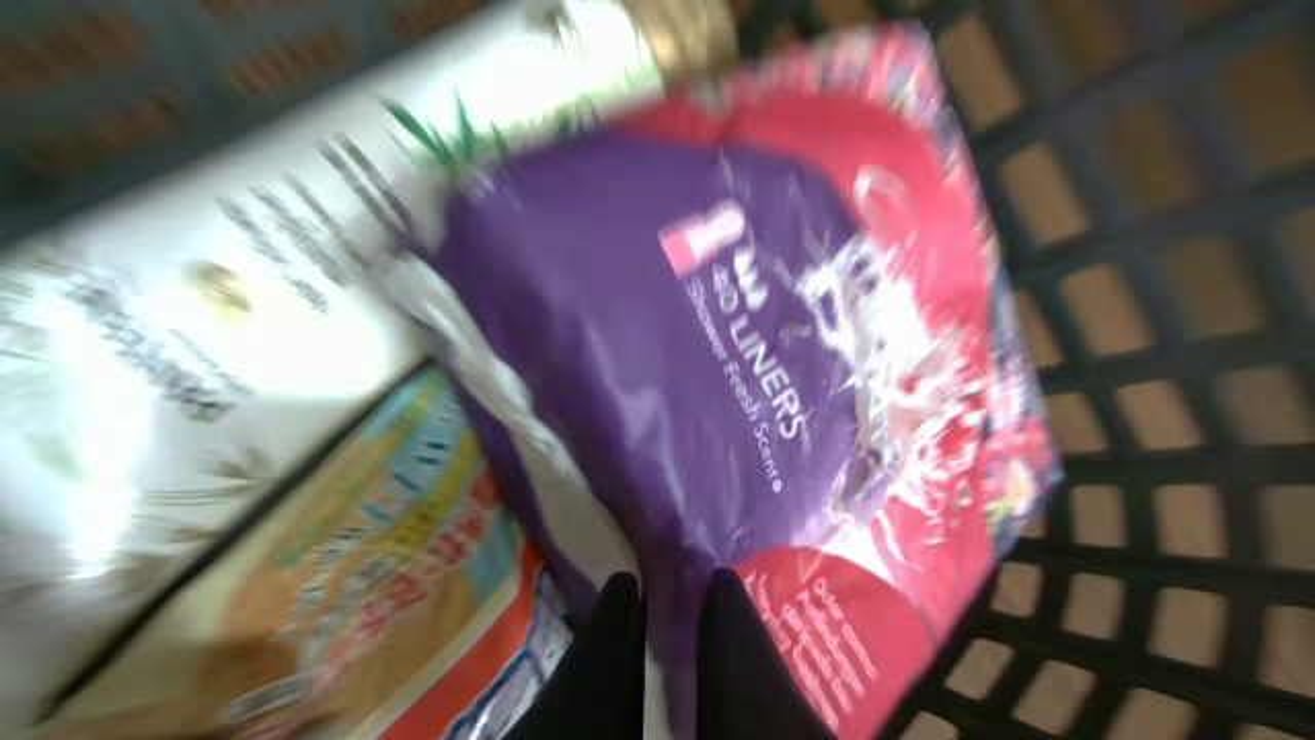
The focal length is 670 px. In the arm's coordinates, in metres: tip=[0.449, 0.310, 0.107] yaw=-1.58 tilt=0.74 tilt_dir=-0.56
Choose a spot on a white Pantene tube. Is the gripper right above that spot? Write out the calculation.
White Pantene tube: pixel (202, 340)
Spot straight below the gripper: (652, 607)
Gap right in the image ≈ -0.066 m
Gap up in the image ≈ 0.041 m
Image right, in the arm's axes = (cos(yaw), sin(yaw)) = (cos(-1.58), sin(-1.58)) = (-0.009, -1.000)
Image up, in the arm's axes = (-sin(yaw), cos(yaw)) = (1.000, -0.009)
Move = gap right * image right + gap up * image up = -0.066 * (-0.009, -1.000) + 0.041 * (1.000, -0.009) = (0.042, 0.066) m
Target = tip + move = (0.449, 0.310) + (0.042, 0.066) = (0.491, 0.376) m
Distance to move = sqrt(0.042^2 + 0.066^2) = 0.078 m
Lined up (within 0.02 m)? 0.078 >= 0.02, so no
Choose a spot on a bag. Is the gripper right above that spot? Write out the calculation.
Bag: pixel (705, 294)
Spot straight below the gripper: (652, 607)
Gap right in the image ≈ 0.006 m
Gap up in the image ≈ 0.045 m
Image right, in the arm's axes = (cos(yaw), sin(yaw)) = (cos(-1.58), sin(-1.58)) = (-0.009, -1.000)
Image up, in the arm's axes = (-sin(yaw), cos(yaw)) = (1.000, -0.009)
Move = gap right * image right + gap up * image up = 0.006 * (-0.009, -1.000) + 0.045 * (1.000, -0.009) = (0.045, -0.006) m
Target = tip + move = (0.449, 0.310) + (0.045, -0.006) = (0.494, 0.304) m
Distance to move = sqrt(0.045^2 + (-0.006)^2) = 0.045 m
Lined up (within 0.02 m)? 0.045 >= 0.02, so no
